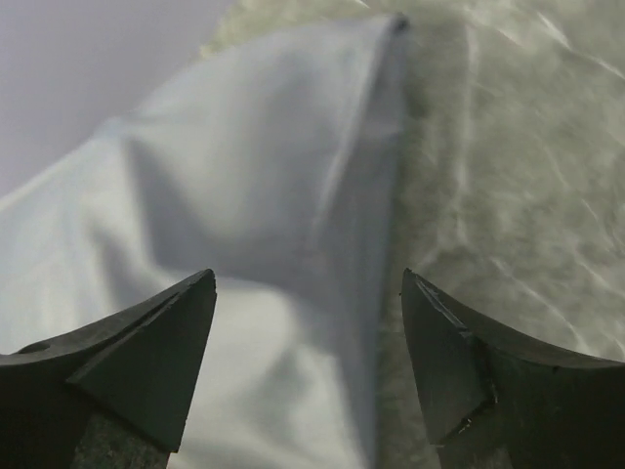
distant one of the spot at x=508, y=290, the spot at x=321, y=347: the spot at x=508, y=290
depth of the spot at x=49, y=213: 11.1 in
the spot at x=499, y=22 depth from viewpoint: 10.6 in
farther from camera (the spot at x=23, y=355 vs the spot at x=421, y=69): the spot at x=421, y=69
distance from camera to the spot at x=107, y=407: 3.0 in
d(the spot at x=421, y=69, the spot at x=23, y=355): 12.2 in
